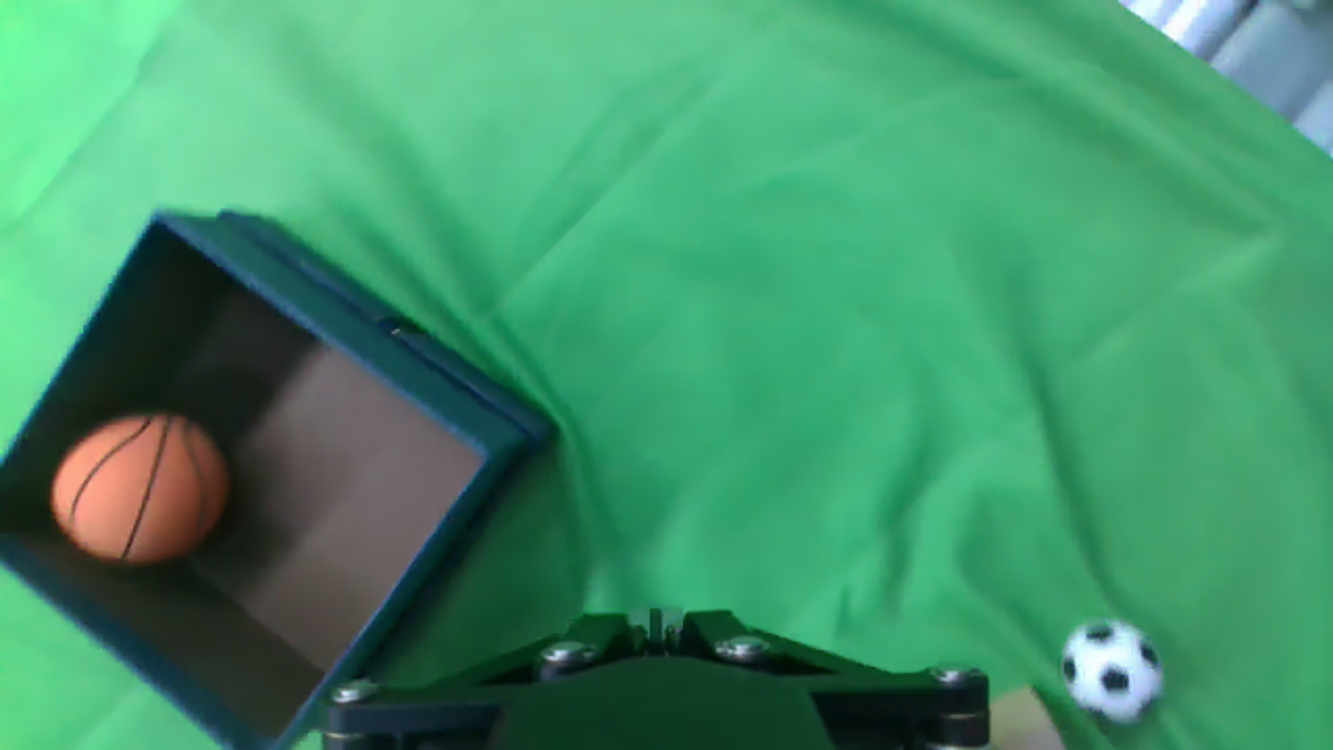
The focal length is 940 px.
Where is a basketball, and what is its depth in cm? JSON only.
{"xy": [138, 486], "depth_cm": 37.0}
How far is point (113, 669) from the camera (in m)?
0.44
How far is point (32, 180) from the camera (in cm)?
44.5
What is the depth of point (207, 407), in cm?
42.7
